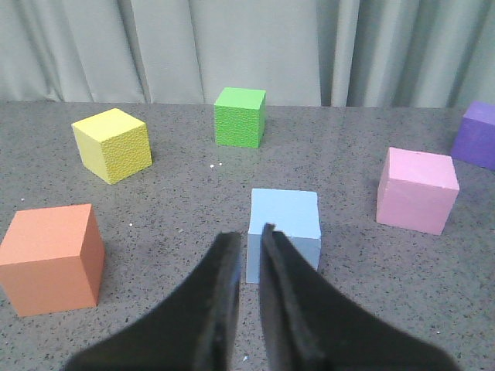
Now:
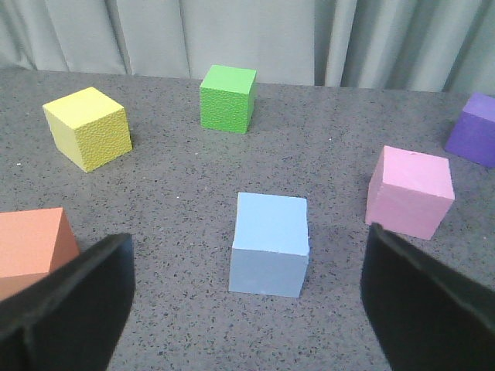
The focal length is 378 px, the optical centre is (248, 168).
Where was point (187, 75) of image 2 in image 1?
[202, 101]
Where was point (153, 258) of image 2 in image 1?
[173, 255]
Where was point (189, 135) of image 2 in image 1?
[204, 151]
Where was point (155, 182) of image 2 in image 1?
[173, 191]
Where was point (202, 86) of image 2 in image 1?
[216, 104]
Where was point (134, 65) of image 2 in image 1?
[153, 93]
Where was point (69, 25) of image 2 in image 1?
[95, 59]
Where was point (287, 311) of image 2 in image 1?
hidden
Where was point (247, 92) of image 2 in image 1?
[257, 108]
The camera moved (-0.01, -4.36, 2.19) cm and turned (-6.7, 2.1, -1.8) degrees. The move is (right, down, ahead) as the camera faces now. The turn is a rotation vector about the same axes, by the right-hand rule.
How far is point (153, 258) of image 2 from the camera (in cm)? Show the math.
Same point in image 1: (173, 255)
Lens distortion: small
Without the rotation = (173, 255) rotated by (6.7, -2.1, 1.8) degrees = (158, 207)
Parallax in y = 207 - 258 = -51 px
Pixels from centre = 207 - 168 = 39 px
Depth = (focal length · move down - pixels from centre · move ahead) / parallax = (378 · (-4.36) - 39 · 2.19) / (-51) = (-1648.08 - 85.41) / (-51) = -1733.49 / (-51) = 34.0 cm
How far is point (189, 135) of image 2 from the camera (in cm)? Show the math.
Same point in image 1: (204, 151)
Lens distortion: small
Without the rotation = (204, 151) rotated by (6.7, -2.1, 1.8) degrees = (191, 104)
Parallax in y = 104 - 135 = -31 px
Pixels from centre = 104 - 168 = -64 px
Depth = (focal length · move down - pixels from centre · move ahead) / parallax = (378 · (-4.36) - (-64) · 2.19) / (-31) = (-1648.08 - (-140.16)) / (-31) = -1507.92 / (-31) = 48.6 cm
